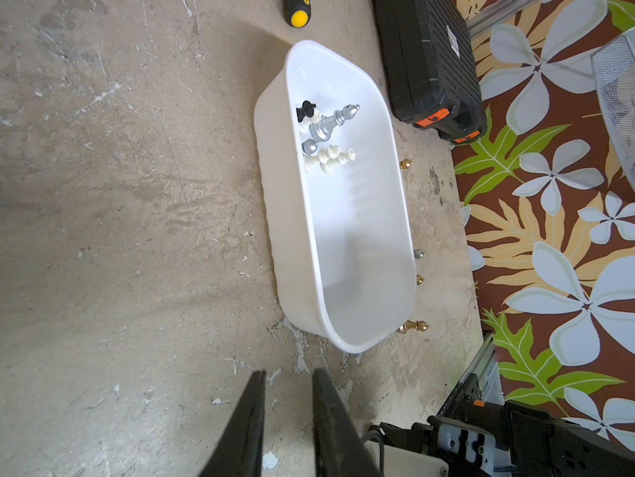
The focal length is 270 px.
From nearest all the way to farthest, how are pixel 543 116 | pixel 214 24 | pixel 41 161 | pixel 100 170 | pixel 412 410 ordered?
pixel 41 161
pixel 100 170
pixel 214 24
pixel 412 410
pixel 543 116

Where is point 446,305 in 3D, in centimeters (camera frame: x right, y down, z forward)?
(24.9, 12.1, 55.3)

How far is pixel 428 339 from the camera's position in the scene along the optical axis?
1.548 ft

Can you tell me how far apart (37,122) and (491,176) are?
85.5cm

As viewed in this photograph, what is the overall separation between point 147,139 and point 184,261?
0.08 meters

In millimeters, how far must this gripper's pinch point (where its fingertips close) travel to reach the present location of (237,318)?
128

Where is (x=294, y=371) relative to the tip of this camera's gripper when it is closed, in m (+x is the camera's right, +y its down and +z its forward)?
(-0.013, 0.066, 0.152)

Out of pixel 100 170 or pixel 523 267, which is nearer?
pixel 100 170

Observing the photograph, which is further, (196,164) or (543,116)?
(543,116)

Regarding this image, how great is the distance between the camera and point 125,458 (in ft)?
0.48

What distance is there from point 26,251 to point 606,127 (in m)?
0.90

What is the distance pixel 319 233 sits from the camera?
0.967ft

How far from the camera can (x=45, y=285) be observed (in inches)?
5.04

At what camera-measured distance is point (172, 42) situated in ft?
0.64

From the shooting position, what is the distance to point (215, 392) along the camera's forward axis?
19.1 centimetres

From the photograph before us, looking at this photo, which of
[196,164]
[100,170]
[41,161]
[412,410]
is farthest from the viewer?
[412,410]

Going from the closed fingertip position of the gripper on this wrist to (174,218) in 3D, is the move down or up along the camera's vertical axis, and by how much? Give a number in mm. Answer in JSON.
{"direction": "up", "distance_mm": 63}

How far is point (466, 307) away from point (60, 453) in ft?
2.29

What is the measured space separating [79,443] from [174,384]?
51mm

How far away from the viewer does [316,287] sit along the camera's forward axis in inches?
7.57

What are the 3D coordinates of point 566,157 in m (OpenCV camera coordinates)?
(0.545, -0.168, 0.644)

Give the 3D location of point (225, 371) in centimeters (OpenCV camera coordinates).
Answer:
(-7.1, 9.4, 19.8)

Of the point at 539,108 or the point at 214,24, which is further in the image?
the point at 539,108

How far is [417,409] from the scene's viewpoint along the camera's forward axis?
41.2 centimetres

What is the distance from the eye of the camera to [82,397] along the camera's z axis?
0.14 meters

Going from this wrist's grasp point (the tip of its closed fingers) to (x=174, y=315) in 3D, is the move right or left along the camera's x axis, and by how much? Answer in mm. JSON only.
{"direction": "left", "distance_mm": 89}

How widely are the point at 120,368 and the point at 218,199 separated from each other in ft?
0.41
